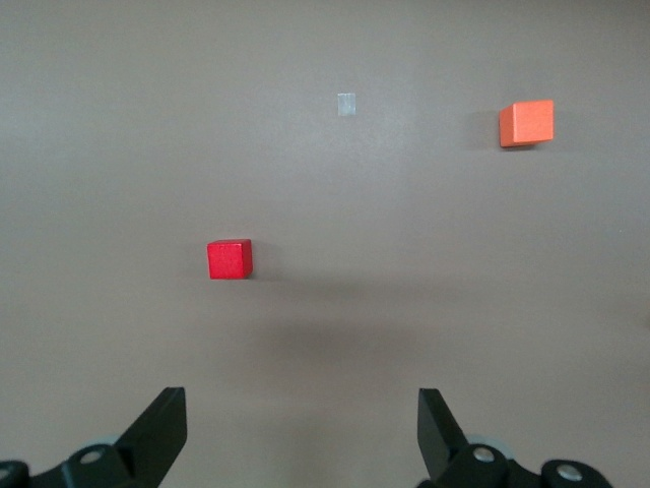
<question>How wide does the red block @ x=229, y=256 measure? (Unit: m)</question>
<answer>~0.058m</answer>
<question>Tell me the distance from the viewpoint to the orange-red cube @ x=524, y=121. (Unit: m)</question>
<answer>~0.502m</answer>
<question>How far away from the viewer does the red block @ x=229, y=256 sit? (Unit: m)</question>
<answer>~0.535m</answer>
